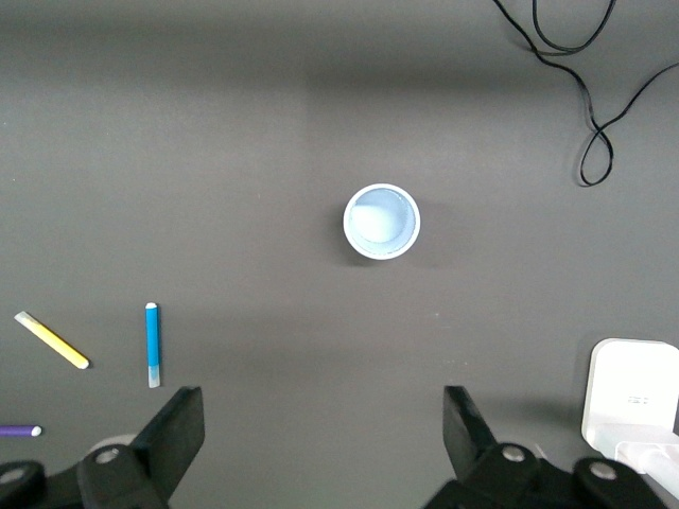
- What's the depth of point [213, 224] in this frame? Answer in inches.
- 23.7 inches
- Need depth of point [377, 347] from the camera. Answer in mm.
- 610 millimetres
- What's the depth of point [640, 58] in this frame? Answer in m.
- 0.538 metres
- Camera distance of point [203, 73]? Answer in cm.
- 57.4 centimetres
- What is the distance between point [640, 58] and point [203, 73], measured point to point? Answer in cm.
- 59.1 centimetres
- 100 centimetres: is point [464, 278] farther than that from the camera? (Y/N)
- N
